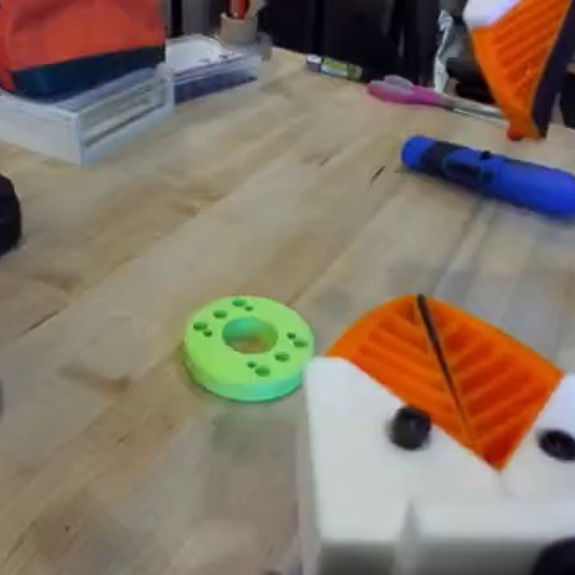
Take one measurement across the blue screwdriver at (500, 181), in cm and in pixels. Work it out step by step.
Physical size ≈ 4.4 cm
Edges: (495, 198), (508, 157)
Size in the image = √((508 - 495)² + (198 - 157)²) = 43 px
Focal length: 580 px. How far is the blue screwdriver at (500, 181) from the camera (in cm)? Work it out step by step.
Depth = focal length × physical size / size in the image = 580 × 4.4 / 43 = 59.3 cm
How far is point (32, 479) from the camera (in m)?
0.312
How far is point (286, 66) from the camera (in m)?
0.933
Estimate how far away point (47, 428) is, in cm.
33.9
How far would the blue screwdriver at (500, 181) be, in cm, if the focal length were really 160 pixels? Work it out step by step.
Depth = focal length × physical size / size in the image = 160 × 4.4 / 43 = 16.4 cm
